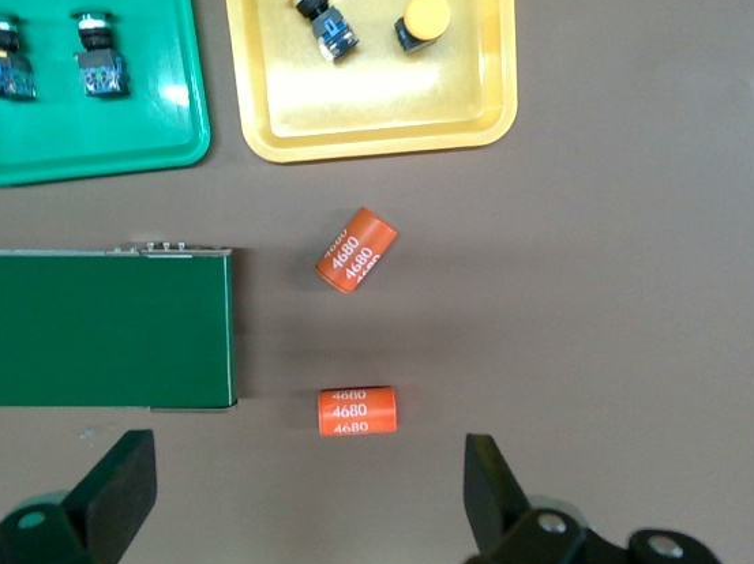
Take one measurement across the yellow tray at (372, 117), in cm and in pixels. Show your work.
True size ≈ 26.4 cm
Edges: (232, 45), (515, 36)
Size in pixels = √((515 − 232)² + (45 − 36)²) = 283 px
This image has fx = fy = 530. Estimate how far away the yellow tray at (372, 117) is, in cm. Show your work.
Distance from the camera = focal length × true size ÷ size in pixels = 530 × 26.4 ÷ 283 = 49.4 cm
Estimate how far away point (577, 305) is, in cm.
56.1
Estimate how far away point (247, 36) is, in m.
0.495
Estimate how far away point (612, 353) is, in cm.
57.2
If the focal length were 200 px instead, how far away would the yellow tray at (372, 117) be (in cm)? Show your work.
Distance from the camera = focal length × true size ÷ size in pixels = 200 × 26.4 ÷ 283 = 18.7 cm
